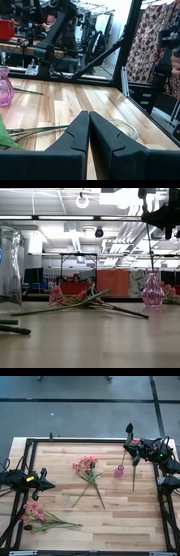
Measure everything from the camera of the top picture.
forward reach from the gripper tips to the pink vase located at [3, 87] (metres): 0.34
hand lateral shift for the pink vase located at [3, 87] (metres; use signs: + is right): -0.22
